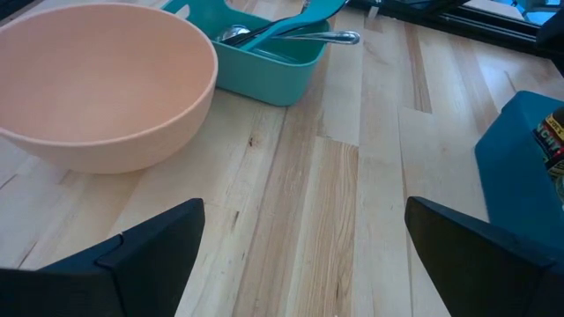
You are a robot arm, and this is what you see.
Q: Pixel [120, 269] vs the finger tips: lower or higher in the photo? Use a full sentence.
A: In the photo, pixel [120, 269] appears lower than the finger tips.
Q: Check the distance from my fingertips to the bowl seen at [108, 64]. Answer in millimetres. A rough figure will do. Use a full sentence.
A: Measured from the fingertips, the bowl seen at [108, 64] is 233 mm away.
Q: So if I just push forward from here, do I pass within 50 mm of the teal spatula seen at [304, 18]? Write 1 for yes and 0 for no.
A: 0
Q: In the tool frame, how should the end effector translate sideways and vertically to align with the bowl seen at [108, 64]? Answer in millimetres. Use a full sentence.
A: The in-plane displacement from the gripper axis to the bowl seen at [108, 64] amounts to 161 mm left and 51 mm up.
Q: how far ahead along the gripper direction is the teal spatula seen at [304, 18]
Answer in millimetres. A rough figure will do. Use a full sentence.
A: Ignoring sideways offset, the teal spatula seen at [304, 18] is ahead of the fingertips along the approach axis by 221 mm.
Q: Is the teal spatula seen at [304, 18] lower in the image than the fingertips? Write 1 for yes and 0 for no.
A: 0.
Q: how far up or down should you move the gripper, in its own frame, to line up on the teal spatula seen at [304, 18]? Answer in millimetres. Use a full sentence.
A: The up/down offset of the teal spatula seen at [304, 18] from the tool axis, in gripper coordinates, is 93 mm up.
